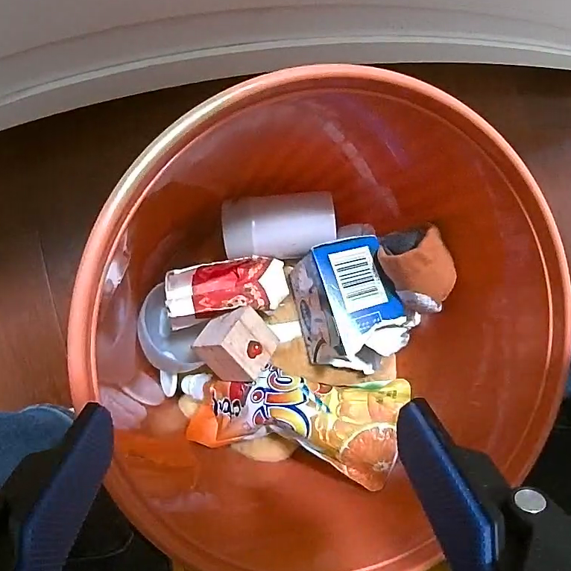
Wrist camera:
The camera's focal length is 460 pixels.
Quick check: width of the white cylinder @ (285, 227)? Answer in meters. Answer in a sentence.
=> The breadth of the white cylinder @ (285, 227) is about 0.043 meters.
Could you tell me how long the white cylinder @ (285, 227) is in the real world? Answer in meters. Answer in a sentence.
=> At full length, the white cylinder @ (285, 227) measures close to 0.076 meters.
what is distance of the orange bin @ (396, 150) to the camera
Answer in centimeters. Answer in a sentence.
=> The orange bin @ (396, 150) lies at roughly 24.3 centimeters from the camera.
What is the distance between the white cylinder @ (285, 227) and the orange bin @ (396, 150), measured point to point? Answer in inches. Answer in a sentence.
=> In the real scene, the white cylinder @ (285, 227) and the orange bin @ (396, 150) are separated by 3.7 inches, point to point.
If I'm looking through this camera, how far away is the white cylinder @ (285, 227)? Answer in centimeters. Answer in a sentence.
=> From where the picture was taken, the white cylinder @ (285, 227) is about 30.6 centimeters away.
